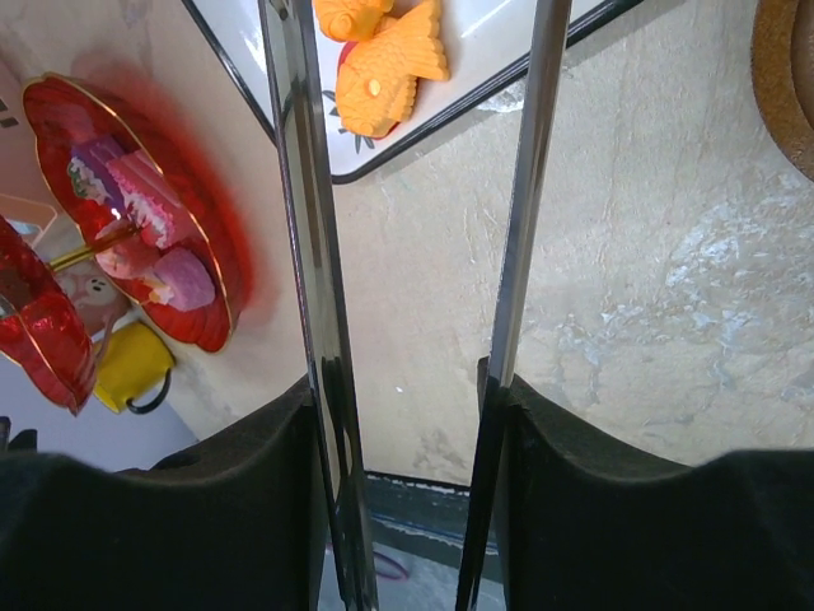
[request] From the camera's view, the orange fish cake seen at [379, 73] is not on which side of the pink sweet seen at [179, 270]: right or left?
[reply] left
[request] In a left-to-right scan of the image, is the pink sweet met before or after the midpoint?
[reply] before
